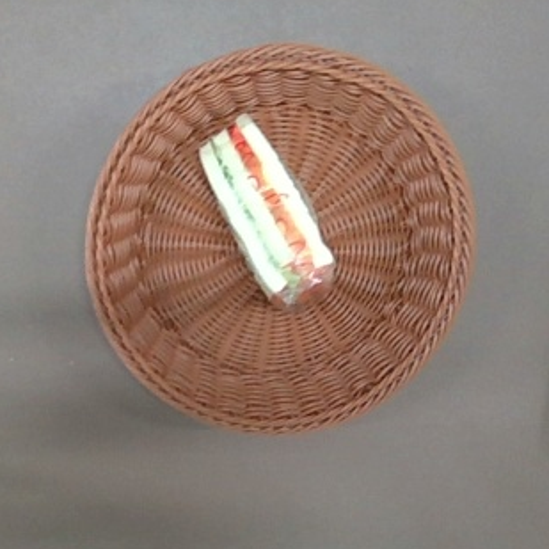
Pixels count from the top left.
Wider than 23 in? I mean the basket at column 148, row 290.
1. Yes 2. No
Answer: 2
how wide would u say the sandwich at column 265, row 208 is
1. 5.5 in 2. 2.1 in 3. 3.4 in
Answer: 2
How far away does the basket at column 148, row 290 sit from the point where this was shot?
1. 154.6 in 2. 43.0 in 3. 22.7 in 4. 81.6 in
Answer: 3
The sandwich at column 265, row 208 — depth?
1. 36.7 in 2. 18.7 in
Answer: 2
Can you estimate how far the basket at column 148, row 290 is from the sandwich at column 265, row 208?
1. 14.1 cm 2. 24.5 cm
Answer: 1
